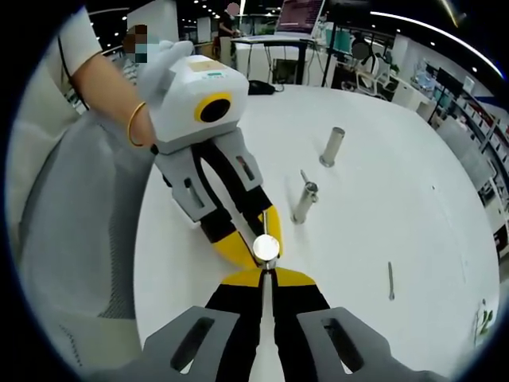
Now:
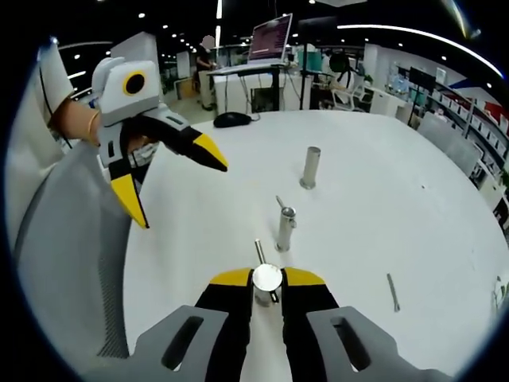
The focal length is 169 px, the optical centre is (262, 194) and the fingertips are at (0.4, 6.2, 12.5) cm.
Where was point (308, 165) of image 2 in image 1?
[330, 144]
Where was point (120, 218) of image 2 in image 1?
[135, 175]
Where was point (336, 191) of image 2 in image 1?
[353, 173]
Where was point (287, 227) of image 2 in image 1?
[307, 200]
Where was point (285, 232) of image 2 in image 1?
[304, 205]
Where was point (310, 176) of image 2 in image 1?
[331, 155]
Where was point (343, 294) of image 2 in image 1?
[343, 278]
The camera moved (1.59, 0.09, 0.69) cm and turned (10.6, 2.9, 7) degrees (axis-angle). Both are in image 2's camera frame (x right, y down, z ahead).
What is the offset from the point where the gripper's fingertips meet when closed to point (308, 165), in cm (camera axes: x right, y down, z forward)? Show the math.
In image 1: (330, 144)
Lens distortion: small
Without the rotation = (330, 144) rotated by (-10.6, -2.9, -7) degrees = (313, 170)
Parallax in x = 313 - 308 = 5 px, too small to triangulate
Estimated depth ≈ 23.7 cm
Right of the camera ≈ 6.7 cm
Down from the camera ≈ -4.2 cm
From the fingertips = (right, down, depth) - fingertips = (6.7, -4.2, 23.7) - (0.4, 6.2, 12.5) = (6.3, -10.4, 11.2) cm
Would the fingertips close on that exact spot? no
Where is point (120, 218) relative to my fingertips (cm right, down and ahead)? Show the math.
In image 1: (135, 175)
Lens distortion: too large to triangulate
Estimated depth ≈ 21.4 cm
Right of the camera ≈ -24.6 cm
Down from the camera ≈ 4.1 cm
From the fingertips = (right, down, depth) - fingertips = (-24.6, 4.1, 21.4) - (0.4, 6.2, 12.5) = (-25.0, -2.1, 8.9) cm
Would the fingertips close on that exact spot? no
